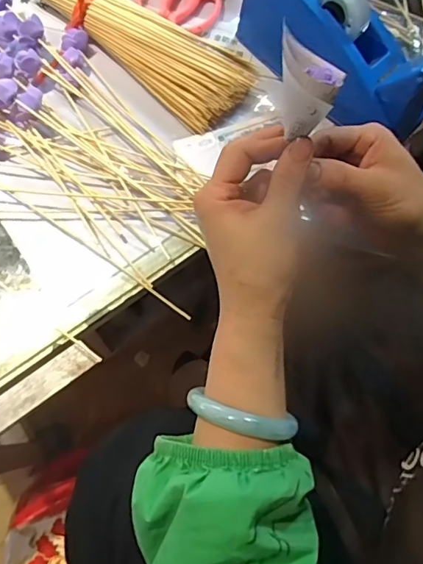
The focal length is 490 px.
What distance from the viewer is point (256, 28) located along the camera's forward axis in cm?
49.5

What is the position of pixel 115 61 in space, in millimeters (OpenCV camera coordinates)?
(-105, -241, 511)

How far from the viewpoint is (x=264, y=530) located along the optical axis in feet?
0.945

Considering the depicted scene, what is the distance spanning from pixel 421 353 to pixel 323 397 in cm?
11.0

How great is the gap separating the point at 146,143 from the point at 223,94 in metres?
0.091

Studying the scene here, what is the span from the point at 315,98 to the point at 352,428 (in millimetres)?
345

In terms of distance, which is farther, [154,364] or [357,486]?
[154,364]

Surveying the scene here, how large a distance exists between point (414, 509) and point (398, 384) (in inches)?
8.75

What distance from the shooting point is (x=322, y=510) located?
418mm

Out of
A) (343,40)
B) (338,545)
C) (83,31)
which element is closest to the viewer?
(338,545)

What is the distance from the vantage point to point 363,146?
1.073 feet

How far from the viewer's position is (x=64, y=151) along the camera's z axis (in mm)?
452

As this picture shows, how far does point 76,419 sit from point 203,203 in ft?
3.257

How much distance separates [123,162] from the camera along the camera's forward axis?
46.3 cm

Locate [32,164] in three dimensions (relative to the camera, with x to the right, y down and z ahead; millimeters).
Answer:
(-173, -113, 459)

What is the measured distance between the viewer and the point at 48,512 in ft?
2.261

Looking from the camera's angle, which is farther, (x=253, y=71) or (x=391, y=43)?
(x=253, y=71)

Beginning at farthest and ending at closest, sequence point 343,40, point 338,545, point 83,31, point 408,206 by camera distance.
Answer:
1. point 83,31
2. point 343,40
3. point 338,545
4. point 408,206

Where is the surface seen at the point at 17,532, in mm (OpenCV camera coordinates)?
(-254, 324, 677)

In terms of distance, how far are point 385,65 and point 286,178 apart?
0.789ft

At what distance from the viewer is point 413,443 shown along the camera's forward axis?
0.459 m

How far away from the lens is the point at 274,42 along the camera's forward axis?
1.609 feet

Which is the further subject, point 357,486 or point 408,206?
point 357,486
